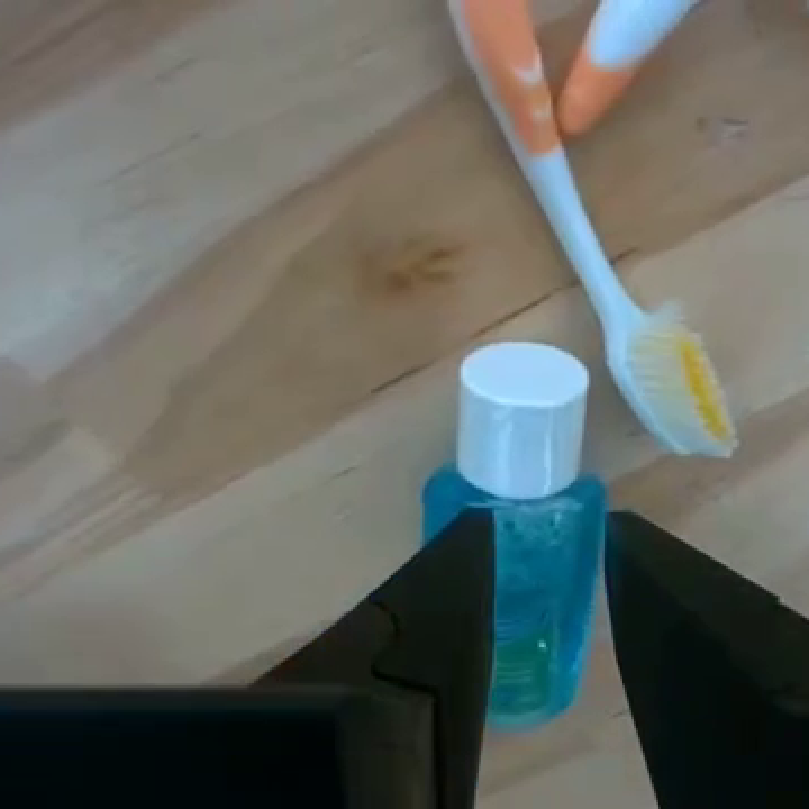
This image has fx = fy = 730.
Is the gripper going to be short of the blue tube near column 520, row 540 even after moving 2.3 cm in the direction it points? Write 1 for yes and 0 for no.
0
